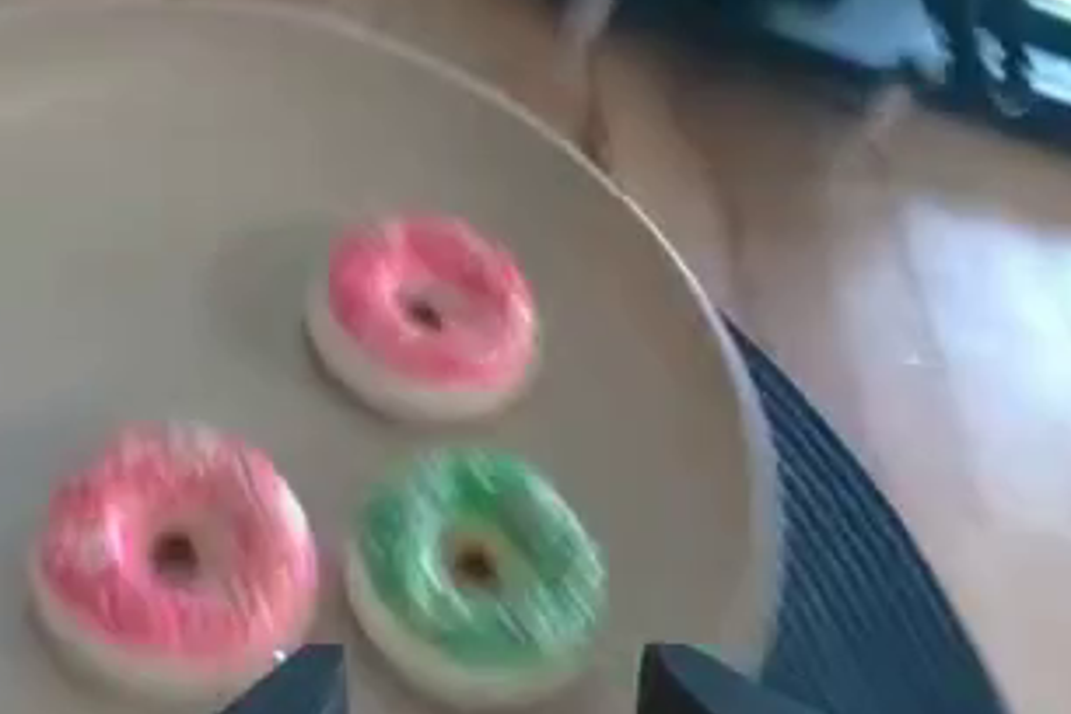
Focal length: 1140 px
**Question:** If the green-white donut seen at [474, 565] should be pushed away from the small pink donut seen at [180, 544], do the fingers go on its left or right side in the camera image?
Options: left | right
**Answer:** left

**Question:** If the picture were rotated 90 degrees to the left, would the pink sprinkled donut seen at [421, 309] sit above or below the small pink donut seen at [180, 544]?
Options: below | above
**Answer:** above

